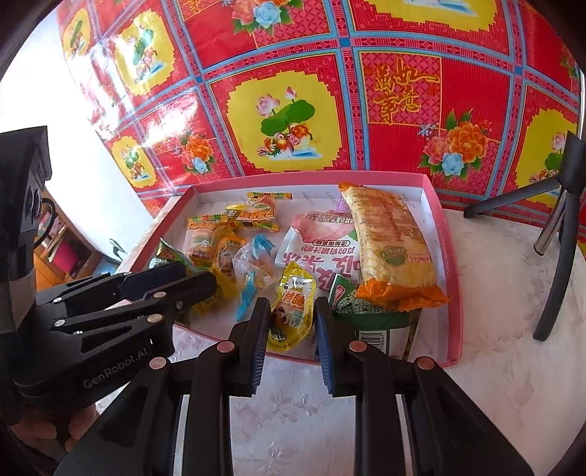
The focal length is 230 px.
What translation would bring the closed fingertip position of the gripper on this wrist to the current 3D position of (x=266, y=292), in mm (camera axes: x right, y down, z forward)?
(-20, -5, 20)

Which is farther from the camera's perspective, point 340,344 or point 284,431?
point 284,431

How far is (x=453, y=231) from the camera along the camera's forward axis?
0.17m

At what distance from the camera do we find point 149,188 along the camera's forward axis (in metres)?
0.34

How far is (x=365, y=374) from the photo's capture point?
6.1 centimetres

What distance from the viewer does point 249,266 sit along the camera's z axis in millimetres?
151

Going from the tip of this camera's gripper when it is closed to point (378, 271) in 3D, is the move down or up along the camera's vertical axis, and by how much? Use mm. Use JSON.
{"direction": "up", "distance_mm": 24}

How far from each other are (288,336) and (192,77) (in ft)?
0.81

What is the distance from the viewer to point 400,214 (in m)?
0.13

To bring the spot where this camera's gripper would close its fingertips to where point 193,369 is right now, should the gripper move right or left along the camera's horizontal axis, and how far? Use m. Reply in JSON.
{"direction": "left", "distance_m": 0.037}

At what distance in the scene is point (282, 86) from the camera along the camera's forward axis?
161mm

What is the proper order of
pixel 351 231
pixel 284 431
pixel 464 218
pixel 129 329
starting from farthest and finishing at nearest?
pixel 464 218
pixel 351 231
pixel 284 431
pixel 129 329

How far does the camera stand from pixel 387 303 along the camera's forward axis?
0.10 metres

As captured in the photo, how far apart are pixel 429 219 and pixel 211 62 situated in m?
0.25

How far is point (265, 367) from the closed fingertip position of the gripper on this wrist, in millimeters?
51

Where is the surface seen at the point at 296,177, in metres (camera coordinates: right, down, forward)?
(0.003, -0.070, 0.227)

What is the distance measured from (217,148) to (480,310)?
305 millimetres

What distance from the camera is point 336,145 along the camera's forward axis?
19.3cm

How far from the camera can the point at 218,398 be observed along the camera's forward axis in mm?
50

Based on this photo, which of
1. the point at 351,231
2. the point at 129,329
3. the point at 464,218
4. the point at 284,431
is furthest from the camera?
the point at 464,218

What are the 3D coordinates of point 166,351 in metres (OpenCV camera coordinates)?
(-0.053, 0.044, 0.075)

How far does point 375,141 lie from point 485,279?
6.01 inches

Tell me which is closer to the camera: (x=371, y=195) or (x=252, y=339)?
(x=252, y=339)

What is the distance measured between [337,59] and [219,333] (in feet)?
0.77

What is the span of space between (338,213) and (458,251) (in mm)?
113

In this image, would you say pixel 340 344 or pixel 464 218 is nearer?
pixel 340 344

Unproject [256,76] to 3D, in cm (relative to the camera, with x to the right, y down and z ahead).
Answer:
(-3.3, -15.0, 15.7)
